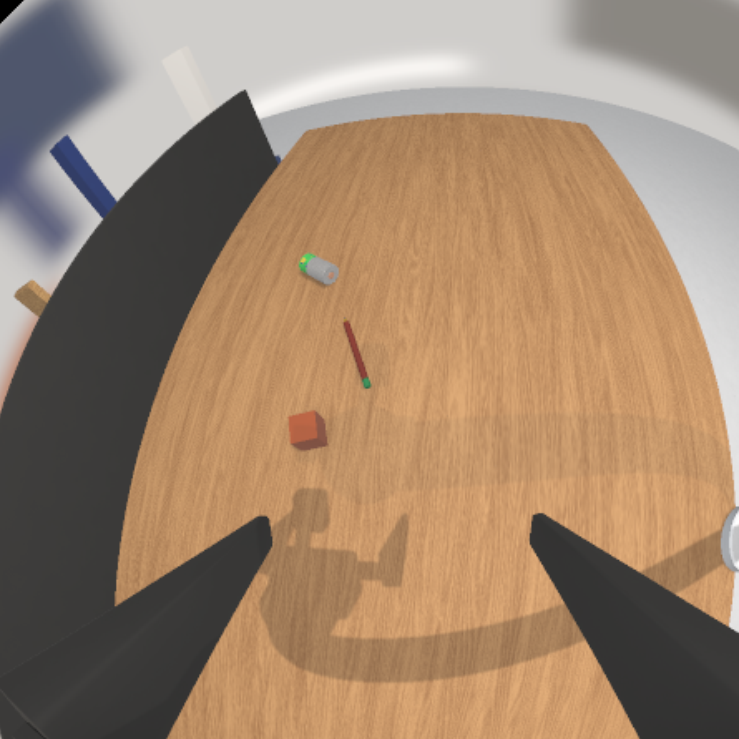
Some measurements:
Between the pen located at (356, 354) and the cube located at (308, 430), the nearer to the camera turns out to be the cube.
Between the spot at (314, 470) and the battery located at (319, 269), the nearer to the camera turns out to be the spot at (314, 470).
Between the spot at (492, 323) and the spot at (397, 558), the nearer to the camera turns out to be the spot at (397, 558).
